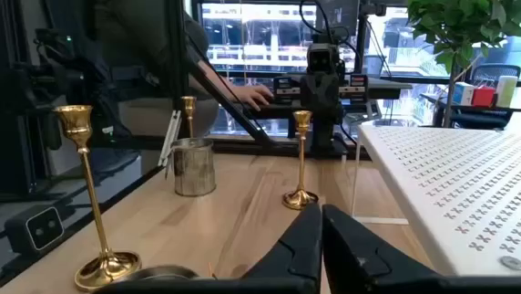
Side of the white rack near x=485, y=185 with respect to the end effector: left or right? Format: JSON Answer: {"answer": "right"}
